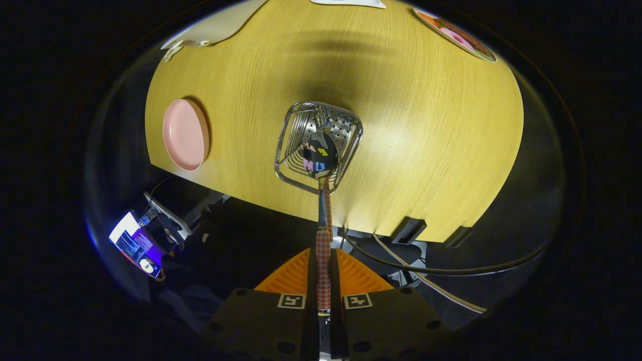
farthest of the spot at (194, 195) and the spot at (391, 162): The spot at (194, 195).
camera-to-spot at (375, 299) distance: 0.06 meters.
lens-to-spot at (324, 83) distance: 0.20 meters.
the spot at (221, 177) camera distance: 0.35 meters.
the spot at (395, 87) observed depth: 0.18 meters.
3D dist the spot at (199, 114) to the spot at (395, 87): 0.37 meters.
